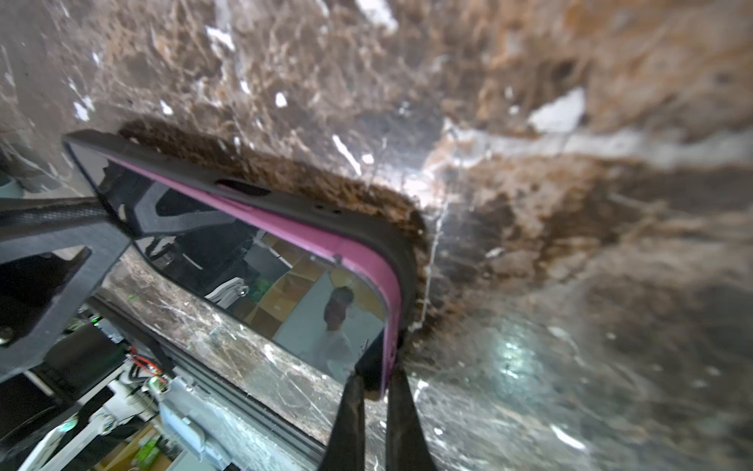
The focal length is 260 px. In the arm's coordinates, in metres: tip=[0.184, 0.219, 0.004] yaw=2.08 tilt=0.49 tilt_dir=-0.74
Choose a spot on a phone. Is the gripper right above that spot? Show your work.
Phone: at (307, 267)
Going straight down, the gripper lands at: (384, 360)
Offset right in the image ~ -0.031 m
Offset up in the image ~ 0.032 m
Image right, in the arm's axes = (cos(yaw), sin(yaw)) = (cos(2.08), sin(2.08)) = (-0.487, 0.873)
Image up, in the arm's axes = (-sin(yaw), cos(yaw)) = (-0.873, -0.487)
Move = offset right * image right + offset up * image up = -0.031 * (-0.487, 0.873) + 0.032 * (-0.873, -0.487) = (-0.013, -0.043) m
Goal = tip + move = (0.184, 0.219) + (-0.013, -0.043) = (0.171, 0.176) m
Length of the move = sqrt((-0.013)**2 + (-0.043)**2) = 0.045 m
Lined up (within 0.02 m)? 0.045 >= 0.02, so no
